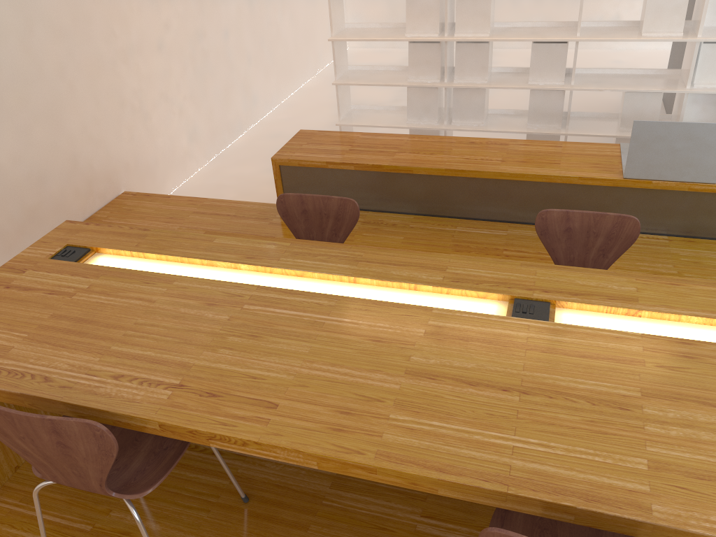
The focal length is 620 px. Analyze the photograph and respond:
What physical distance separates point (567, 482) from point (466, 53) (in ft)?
12.9

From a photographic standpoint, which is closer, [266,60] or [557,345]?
[557,345]

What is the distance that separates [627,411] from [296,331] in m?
0.77

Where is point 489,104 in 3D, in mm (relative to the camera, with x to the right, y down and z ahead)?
(1374, -1709, 6462)

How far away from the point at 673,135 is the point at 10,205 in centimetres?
372

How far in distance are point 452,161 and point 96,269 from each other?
8.05 feet

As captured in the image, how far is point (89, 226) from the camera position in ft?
6.95

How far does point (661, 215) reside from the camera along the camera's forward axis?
3492 mm

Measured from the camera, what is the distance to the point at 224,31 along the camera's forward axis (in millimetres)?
5675

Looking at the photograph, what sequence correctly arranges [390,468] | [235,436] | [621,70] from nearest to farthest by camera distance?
[390,468], [235,436], [621,70]

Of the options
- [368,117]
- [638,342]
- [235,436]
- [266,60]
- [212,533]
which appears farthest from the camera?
[266,60]

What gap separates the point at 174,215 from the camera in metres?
4.19

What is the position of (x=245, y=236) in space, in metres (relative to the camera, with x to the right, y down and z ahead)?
(-0.47, -0.13, 2.62)

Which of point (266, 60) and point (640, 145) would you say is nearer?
point (640, 145)

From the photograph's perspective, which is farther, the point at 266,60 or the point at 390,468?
the point at 266,60

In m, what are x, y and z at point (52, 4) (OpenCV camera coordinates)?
(-1.86, -1.61, 3.78)

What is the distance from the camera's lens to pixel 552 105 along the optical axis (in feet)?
14.9

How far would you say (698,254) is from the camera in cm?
335

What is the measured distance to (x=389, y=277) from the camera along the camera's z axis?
5.66ft

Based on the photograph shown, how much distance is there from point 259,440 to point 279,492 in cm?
70

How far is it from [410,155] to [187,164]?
230 cm

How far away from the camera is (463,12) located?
4.37 metres

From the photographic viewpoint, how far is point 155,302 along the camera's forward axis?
170 cm
